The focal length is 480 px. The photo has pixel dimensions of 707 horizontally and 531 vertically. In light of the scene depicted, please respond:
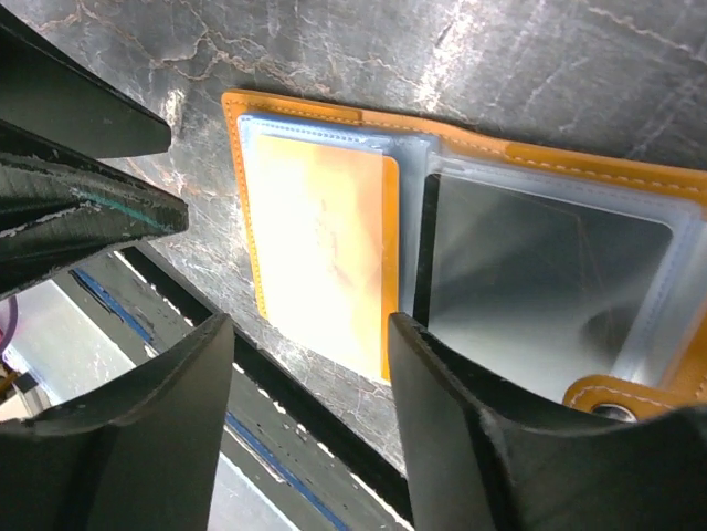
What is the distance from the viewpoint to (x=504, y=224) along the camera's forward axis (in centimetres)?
12.7

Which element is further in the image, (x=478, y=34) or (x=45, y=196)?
(x=45, y=196)

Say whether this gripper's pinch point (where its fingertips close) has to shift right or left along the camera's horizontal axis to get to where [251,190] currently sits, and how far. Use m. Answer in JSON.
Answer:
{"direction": "left", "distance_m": 0.024}

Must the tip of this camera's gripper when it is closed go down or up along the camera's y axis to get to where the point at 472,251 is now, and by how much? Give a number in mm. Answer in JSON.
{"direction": "up", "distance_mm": 22}

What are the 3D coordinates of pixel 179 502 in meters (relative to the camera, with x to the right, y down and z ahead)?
(-0.032, 0.043, 0.084)

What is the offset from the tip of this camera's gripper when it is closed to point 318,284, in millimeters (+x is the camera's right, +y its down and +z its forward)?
(0, -11, 26)

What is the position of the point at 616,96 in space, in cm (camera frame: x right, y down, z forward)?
(5.5, -3.5, 10.5)

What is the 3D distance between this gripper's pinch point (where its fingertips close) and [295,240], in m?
0.035

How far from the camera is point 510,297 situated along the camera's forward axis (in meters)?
0.134

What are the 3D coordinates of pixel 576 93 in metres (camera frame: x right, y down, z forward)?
(0.049, -0.038, 0.109)

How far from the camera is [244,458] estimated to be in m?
0.324

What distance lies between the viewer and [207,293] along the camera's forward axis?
9.89 inches

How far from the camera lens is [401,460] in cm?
22.1

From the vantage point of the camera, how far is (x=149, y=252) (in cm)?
27.1

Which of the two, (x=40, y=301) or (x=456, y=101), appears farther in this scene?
(x=40, y=301)

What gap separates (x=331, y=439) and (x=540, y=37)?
20.9cm

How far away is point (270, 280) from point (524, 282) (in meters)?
0.101

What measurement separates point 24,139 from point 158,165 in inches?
3.79

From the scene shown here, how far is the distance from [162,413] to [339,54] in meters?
0.107

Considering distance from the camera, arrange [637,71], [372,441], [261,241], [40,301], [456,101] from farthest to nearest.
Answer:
[40,301] > [372,441] > [261,241] > [456,101] > [637,71]

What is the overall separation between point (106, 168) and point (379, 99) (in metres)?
0.086

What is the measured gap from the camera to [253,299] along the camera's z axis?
226 mm

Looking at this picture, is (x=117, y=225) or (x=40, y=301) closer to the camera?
(x=117, y=225)

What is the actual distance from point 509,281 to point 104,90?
0.152 meters

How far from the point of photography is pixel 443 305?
0.148m

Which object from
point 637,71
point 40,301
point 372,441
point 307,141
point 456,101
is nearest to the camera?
point 637,71

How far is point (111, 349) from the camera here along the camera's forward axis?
38.4 centimetres
